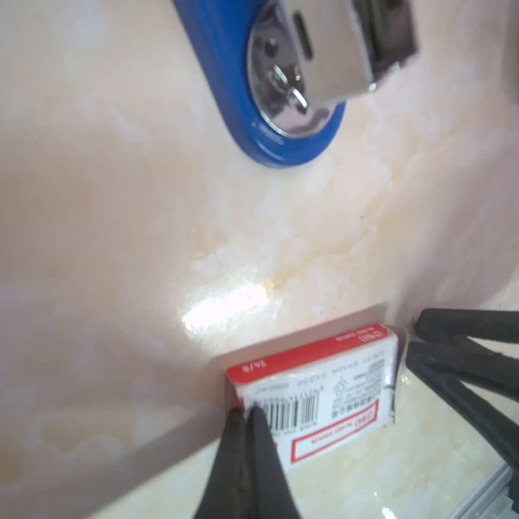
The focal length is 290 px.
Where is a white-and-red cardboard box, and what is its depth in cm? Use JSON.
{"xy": [322, 388], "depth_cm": 9.9}
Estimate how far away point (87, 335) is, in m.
0.07
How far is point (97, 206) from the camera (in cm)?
6.7
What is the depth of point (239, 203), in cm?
8.2
